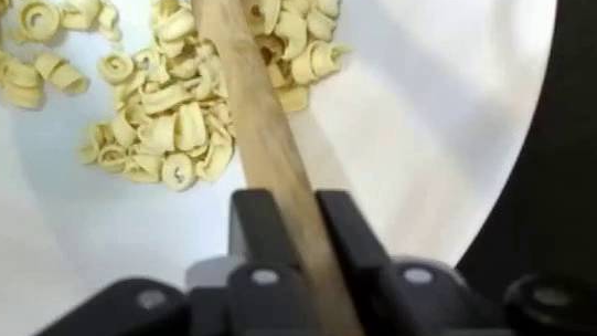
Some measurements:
**Question:** Going by depth from the camera, is the spot at pixel (406, 298) the nearer one relative to the spot at pixel (51, 129)? Yes or no?
**Answer:** Yes

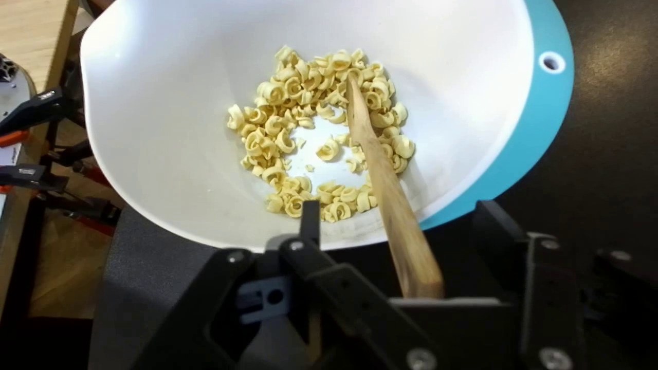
**Question:** Going by depth from the camera, is the spot at pixel (133, 346) the nearer one relative to the spot at pixel (91, 309)? Yes or no?
**Answer:** Yes

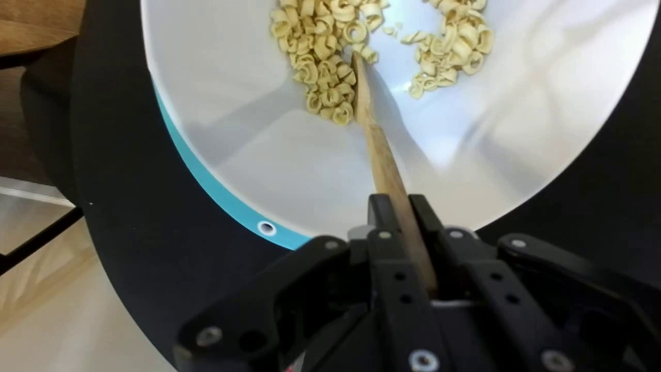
**Question:** Going by depth from the camera, is the spoon at (387, 160) the nearer one relative to the spot at pixel (41, 263)? Yes or no?
**Answer:** Yes

